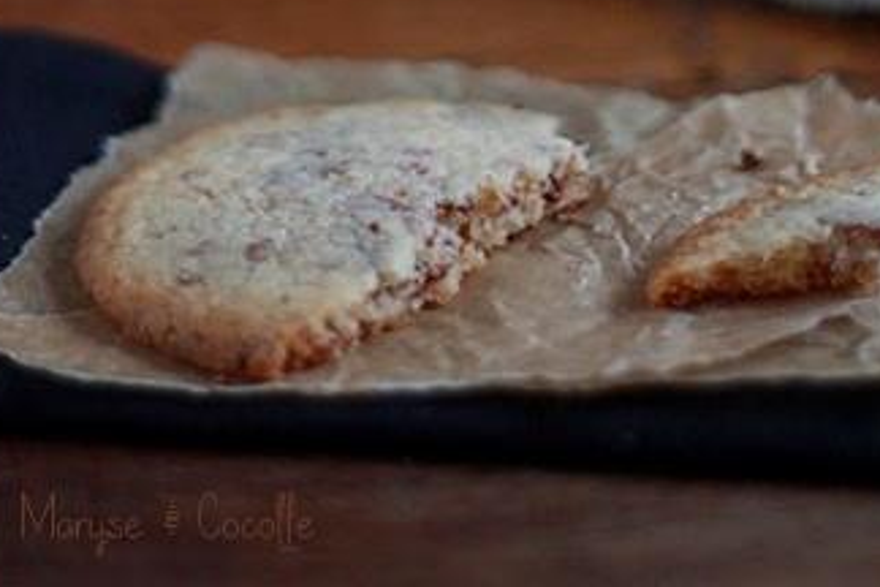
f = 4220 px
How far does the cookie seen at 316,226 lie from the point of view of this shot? 57.1 cm
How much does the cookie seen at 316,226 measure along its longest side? 7.0 cm
